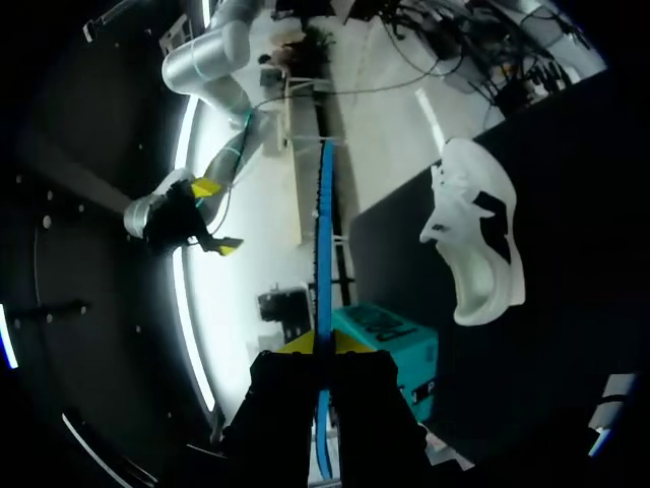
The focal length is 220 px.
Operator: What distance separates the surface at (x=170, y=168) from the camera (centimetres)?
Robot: 246.6
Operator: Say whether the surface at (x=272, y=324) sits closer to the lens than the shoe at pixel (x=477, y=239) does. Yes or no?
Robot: no
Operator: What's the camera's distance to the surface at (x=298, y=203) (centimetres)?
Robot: 267.0
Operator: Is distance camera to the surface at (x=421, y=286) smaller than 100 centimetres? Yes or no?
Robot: yes
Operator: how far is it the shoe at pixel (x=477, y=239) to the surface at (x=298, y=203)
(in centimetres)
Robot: 257.4
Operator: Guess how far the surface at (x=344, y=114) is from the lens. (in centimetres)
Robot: 256.5
